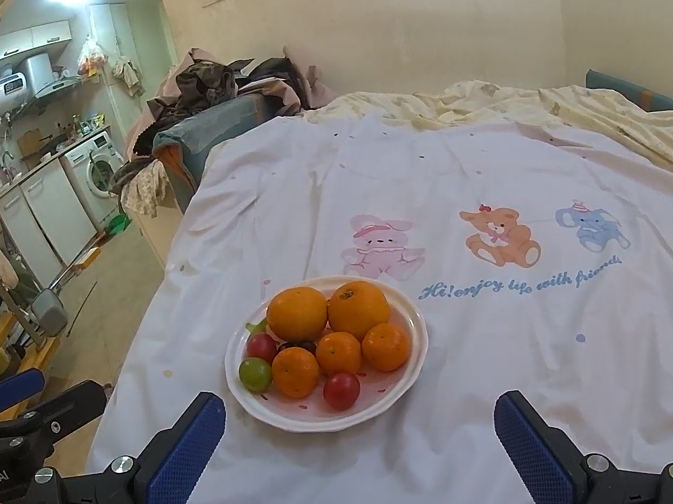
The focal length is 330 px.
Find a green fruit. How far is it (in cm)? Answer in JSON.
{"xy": [255, 373], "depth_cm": 28.2}
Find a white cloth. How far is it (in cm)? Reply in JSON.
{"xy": [641, 318], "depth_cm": 26.1}
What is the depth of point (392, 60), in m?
1.282
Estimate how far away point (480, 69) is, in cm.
128.1
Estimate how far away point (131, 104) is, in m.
2.096
